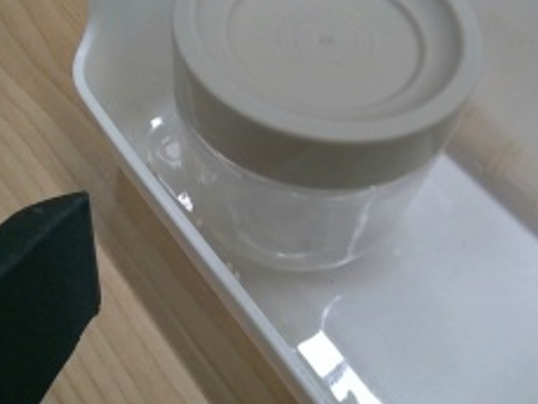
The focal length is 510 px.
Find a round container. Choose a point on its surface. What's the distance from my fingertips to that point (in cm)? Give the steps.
Where the fingertips would meet: pixel (318, 224), depth ≈ 11.2 cm
Round container: pixel (325, 41), depth ≈ 13.2 cm
Ahead = object depth - fingertip depth = 13.2 - 11.2 = 2.0 cm
Right of the fingertips ≈ 0.3 cm
Down from the fingertips ≈ -4.6 cm
Total distance = √(ahead² + right² + down²) = √(2.0² + 0.3² + (-4.6)²) = 5.0 cm
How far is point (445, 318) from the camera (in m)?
0.181
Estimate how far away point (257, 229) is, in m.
0.155
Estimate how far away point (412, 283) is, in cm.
18.7
